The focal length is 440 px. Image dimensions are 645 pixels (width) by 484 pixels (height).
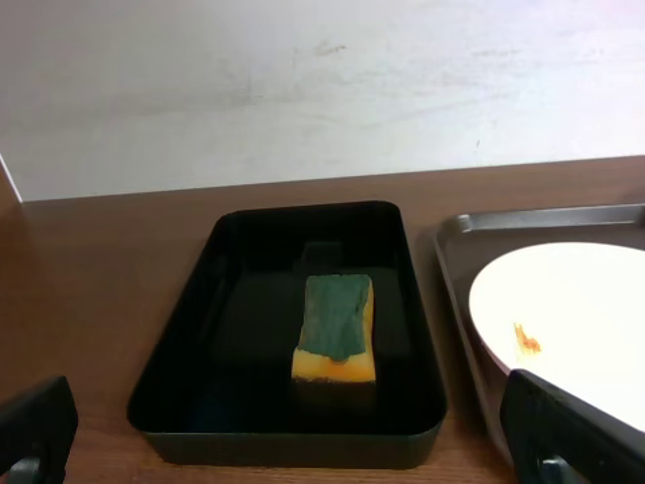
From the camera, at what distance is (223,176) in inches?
24.63

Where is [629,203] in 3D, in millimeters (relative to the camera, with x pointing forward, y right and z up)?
(480, 323, 40)

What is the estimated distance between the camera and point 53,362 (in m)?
0.35

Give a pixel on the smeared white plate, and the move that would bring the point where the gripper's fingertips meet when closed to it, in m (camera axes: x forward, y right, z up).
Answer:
[599, 330], offset (0.234, 0.208, -0.030)

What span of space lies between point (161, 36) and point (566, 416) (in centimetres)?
59.5

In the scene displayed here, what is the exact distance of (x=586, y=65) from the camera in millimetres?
533

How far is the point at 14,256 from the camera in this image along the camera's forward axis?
0.52 m

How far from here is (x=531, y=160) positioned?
59.4 cm

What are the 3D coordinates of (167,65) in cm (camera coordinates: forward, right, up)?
(55.3, -20.2, 23.0)

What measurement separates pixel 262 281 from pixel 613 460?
1.207 feet

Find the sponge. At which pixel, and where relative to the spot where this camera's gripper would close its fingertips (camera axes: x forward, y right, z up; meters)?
(337, 330), offset (0.216, 0.018, -0.028)

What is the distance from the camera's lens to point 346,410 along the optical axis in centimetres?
28.9

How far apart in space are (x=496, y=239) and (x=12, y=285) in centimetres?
51.8

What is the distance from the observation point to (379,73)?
0.55 meters

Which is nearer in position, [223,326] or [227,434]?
[227,434]

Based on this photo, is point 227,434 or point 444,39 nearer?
point 227,434

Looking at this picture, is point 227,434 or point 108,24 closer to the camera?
point 227,434

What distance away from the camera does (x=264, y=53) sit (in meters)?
0.54

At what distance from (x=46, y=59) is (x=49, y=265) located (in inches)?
11.30
